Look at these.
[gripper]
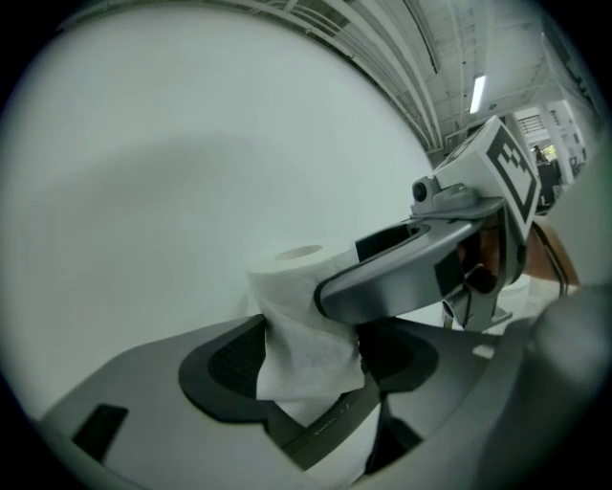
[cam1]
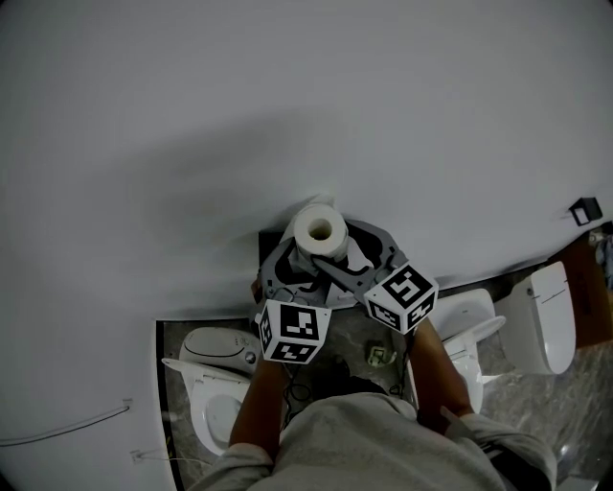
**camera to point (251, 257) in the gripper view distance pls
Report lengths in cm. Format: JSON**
{"estimate_cm": 14.6}

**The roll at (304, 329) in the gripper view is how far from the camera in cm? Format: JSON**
{"estimate_cm": 7.5}

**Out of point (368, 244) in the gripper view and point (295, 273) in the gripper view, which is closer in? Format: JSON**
{"estimate": "point (295, 273) in the gripper view"}

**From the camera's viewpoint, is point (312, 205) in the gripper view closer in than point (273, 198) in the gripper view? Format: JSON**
{"estimate": false}

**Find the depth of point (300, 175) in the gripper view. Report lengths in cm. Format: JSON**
{"estimate_cm": 20.0}

